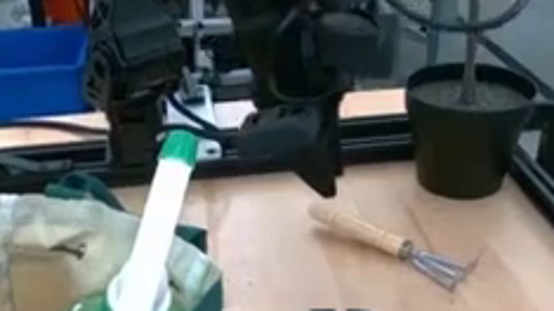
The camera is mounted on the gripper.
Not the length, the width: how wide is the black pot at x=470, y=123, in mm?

97 mm

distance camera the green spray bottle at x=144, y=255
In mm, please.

322 mm

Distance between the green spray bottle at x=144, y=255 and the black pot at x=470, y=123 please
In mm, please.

428 mm

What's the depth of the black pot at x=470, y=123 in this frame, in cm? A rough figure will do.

67 cm

